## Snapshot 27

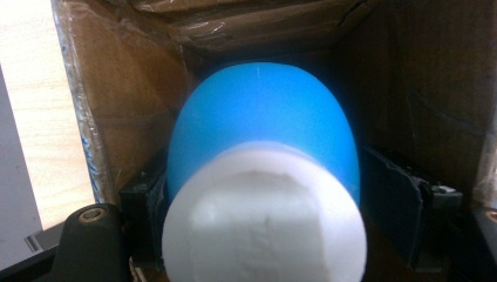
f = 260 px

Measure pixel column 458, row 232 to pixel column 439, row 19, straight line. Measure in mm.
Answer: 64
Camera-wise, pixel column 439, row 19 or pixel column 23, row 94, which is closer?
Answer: pixel column 439, row 19
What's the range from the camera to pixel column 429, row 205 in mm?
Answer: 65
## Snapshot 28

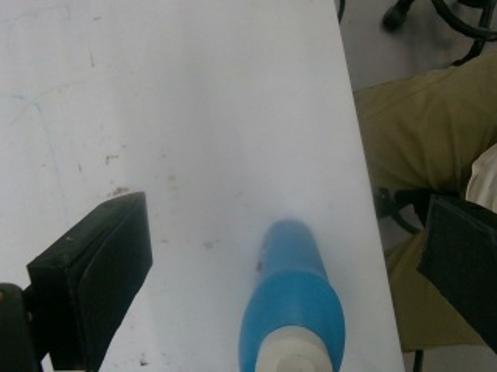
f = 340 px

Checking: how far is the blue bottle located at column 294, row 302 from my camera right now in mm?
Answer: 162
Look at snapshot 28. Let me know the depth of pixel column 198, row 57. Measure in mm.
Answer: 323
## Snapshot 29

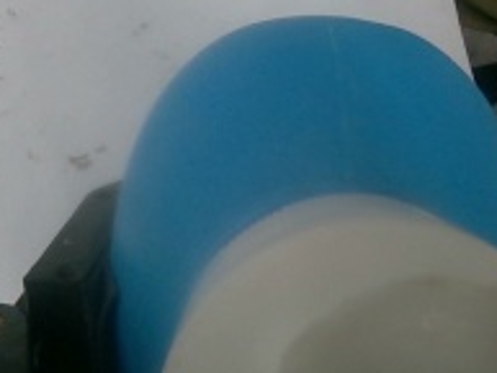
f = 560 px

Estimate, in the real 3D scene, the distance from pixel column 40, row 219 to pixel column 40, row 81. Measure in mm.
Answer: 58
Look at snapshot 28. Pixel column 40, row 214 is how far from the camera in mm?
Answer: 349
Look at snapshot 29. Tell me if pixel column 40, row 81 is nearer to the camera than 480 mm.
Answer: yes
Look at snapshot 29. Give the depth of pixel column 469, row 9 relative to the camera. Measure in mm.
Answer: 389
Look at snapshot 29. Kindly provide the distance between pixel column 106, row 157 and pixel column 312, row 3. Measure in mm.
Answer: 105
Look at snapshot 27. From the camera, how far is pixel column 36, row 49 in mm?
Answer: 247
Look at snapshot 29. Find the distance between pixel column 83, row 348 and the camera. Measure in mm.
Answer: 77
